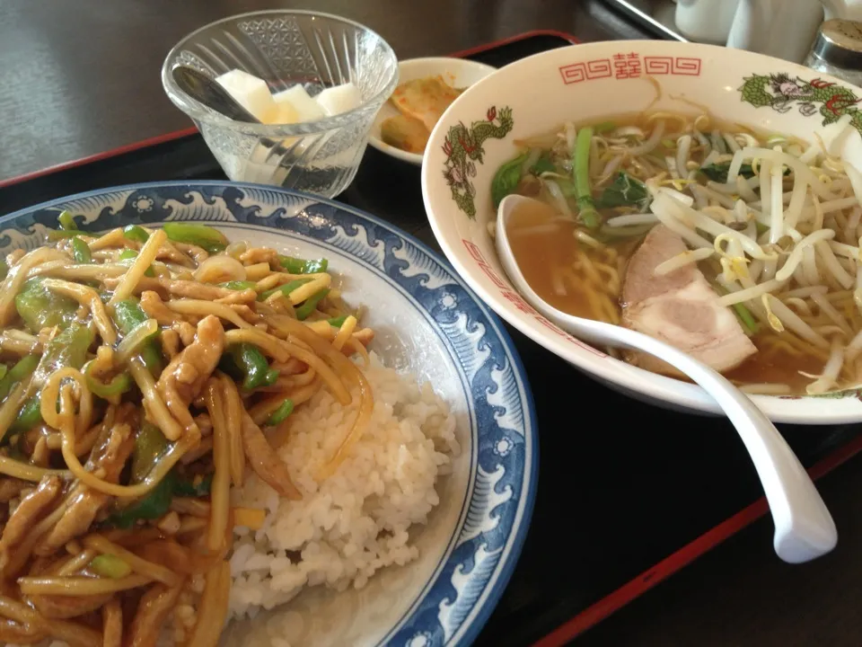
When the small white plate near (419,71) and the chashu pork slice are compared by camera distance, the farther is the small white plate.
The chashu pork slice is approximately 5 centimetres in width.
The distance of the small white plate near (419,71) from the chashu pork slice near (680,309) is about 23 centimetres.
